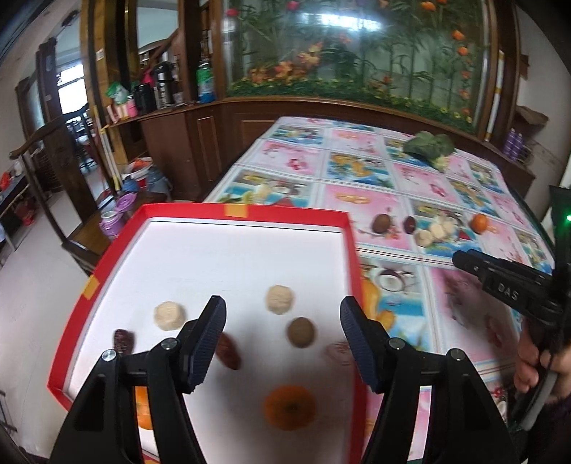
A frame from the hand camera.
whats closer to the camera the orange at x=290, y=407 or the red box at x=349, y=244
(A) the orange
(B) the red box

A

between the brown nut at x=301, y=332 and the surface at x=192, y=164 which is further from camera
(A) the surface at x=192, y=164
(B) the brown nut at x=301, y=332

A

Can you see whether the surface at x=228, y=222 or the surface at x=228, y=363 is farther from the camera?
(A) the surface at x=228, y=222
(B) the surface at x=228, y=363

A

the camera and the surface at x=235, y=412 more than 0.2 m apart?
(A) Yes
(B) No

B

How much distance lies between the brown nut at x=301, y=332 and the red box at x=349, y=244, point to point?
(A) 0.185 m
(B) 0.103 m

B

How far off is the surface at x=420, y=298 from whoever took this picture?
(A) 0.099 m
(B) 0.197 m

B

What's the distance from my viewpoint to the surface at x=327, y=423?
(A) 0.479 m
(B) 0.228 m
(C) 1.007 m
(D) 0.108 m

D

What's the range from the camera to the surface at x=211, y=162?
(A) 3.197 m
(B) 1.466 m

B

